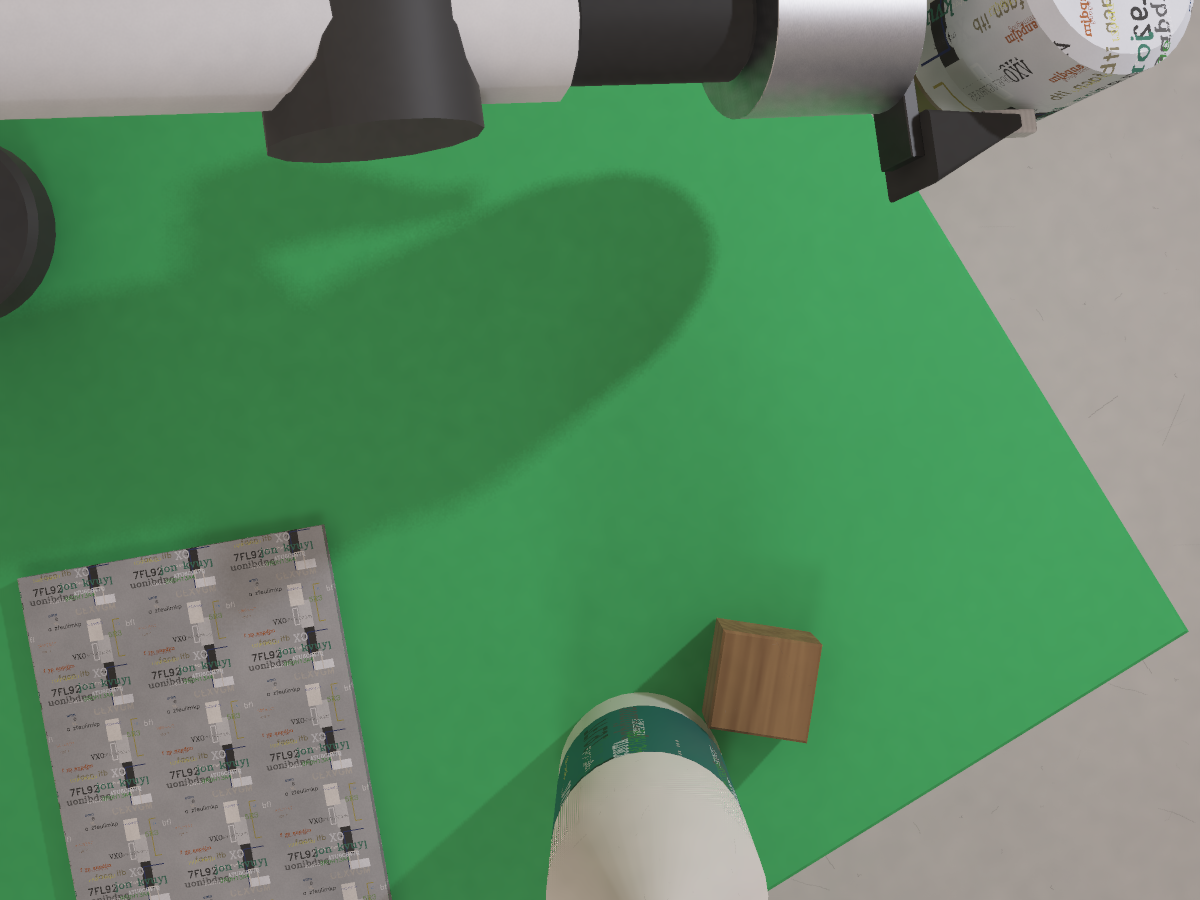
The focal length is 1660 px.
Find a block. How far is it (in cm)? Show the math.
Pixel: (761, 680)
Endpoints: (753, 734), (770, 626)
Size in the image = √((770 − 753)² + (734 − 626)²) = 109 px
Physical size ≈ 5.5 cm
Distance = focal length × physical size / size in the image = 1660 × 5.5 / 109 = 83.8 cm
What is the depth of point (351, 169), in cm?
88.2
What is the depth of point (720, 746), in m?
0.889
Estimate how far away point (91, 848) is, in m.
0.880
